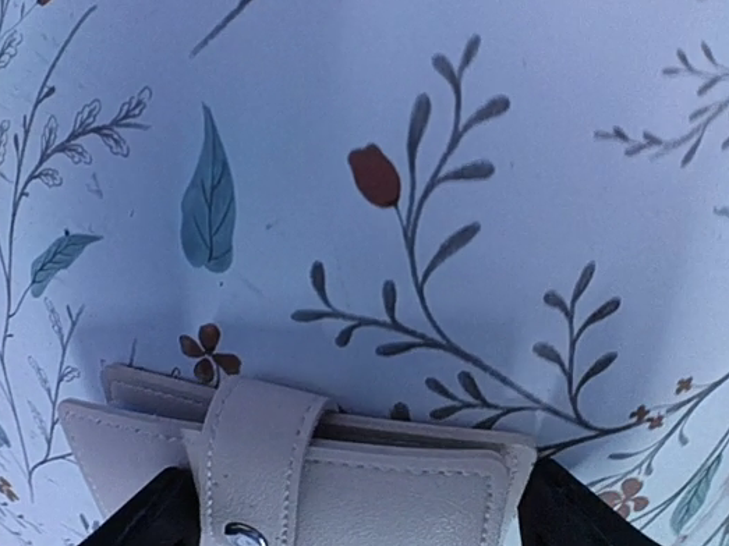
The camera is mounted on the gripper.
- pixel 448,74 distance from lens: 7.0 cm
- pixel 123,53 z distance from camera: 7.8 cm
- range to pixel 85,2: 7.5 cm
